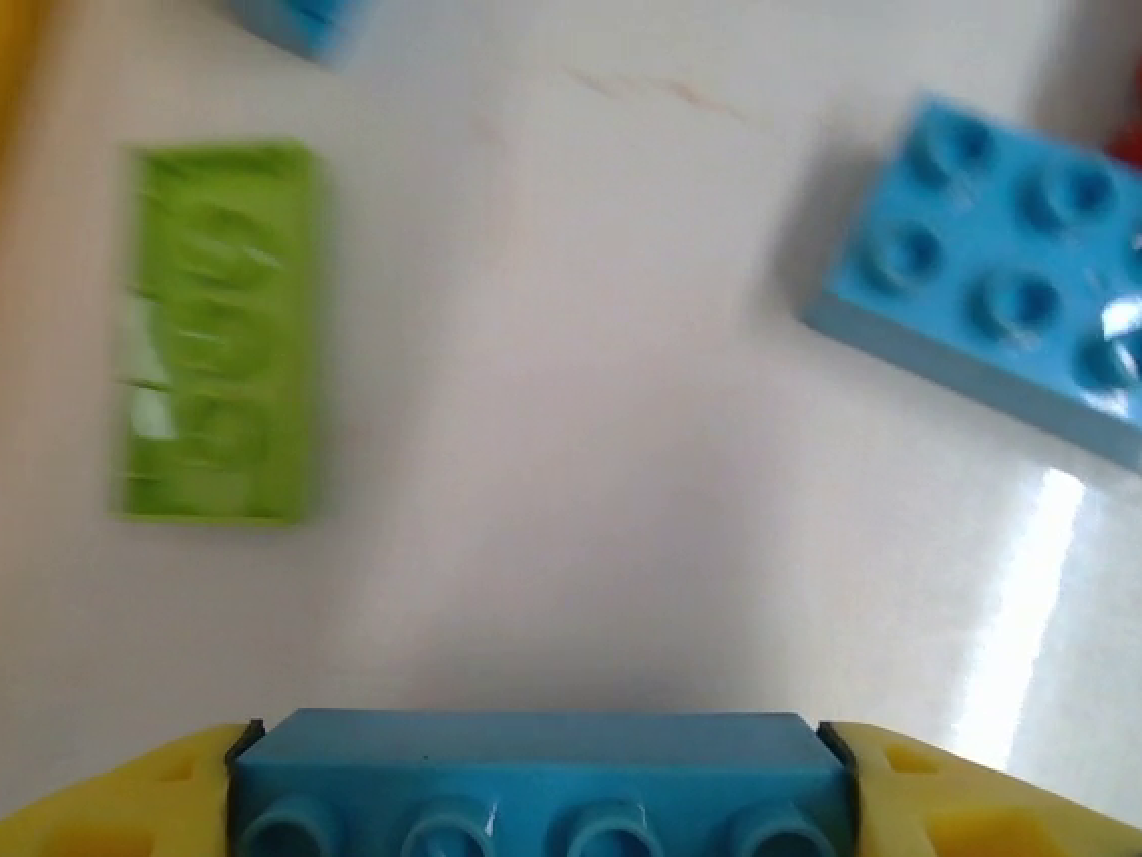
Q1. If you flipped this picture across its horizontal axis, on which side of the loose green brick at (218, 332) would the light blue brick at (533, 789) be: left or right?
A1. right

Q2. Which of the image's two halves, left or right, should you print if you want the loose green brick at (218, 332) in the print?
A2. left

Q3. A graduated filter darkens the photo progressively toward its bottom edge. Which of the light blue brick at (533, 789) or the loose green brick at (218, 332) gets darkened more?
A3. the light blue brick

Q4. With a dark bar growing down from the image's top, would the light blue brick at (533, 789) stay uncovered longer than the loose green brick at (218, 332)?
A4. yes

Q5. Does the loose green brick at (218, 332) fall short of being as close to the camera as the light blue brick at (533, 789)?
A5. yes

